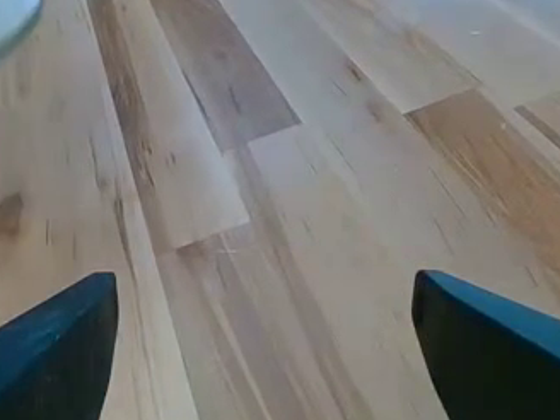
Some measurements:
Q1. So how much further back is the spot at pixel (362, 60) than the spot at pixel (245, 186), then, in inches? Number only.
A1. 2.1

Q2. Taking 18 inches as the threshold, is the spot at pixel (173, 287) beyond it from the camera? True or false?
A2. false

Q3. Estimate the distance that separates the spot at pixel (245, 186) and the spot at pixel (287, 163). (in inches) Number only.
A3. 0.9

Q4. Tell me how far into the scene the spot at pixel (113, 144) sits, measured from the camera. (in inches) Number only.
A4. 11.3

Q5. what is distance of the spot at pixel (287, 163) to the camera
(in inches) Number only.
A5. 10.2

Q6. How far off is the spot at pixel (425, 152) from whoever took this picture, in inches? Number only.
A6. 10.0

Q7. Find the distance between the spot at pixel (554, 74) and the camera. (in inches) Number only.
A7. 10.9

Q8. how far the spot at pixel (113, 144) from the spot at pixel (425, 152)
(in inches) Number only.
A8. 6.2

